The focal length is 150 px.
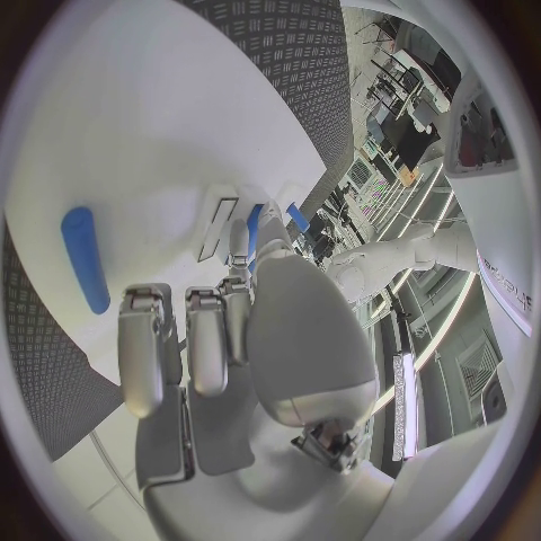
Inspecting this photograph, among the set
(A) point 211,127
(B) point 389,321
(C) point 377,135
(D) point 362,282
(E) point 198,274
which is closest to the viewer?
(A) point 211,127

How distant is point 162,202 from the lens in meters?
0.070

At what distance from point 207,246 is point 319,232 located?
1.805m

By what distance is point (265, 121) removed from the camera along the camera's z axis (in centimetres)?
8.5

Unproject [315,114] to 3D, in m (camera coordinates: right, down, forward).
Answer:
(0.050, -0.125, 0.117)

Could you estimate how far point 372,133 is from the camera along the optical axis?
115.7cm

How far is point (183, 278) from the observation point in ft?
0.469

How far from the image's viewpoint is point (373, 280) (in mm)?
334

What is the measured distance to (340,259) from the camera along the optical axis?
367 mm

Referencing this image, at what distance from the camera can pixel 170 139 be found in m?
0.051

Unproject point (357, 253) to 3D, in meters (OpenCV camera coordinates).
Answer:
(0.242, -0.035, 0.352)

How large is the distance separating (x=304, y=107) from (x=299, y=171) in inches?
3.38

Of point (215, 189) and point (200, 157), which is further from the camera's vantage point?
point (215, 189)

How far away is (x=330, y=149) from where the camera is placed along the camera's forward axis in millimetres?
213

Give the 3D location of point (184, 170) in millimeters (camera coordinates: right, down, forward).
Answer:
(-44, -43, 69)

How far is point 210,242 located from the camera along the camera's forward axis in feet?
0.387

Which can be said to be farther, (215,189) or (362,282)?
(362,282)

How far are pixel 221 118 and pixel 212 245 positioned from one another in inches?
3.14

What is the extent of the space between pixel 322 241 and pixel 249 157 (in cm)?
180.3

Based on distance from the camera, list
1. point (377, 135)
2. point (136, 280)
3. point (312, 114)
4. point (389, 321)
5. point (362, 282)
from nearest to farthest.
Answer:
point (136, 280) → point (312, 114) → point (362, 282) → point (377, 135) → point (389, 321)

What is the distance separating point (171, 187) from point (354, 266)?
0.384 meters

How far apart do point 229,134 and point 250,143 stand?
22mm
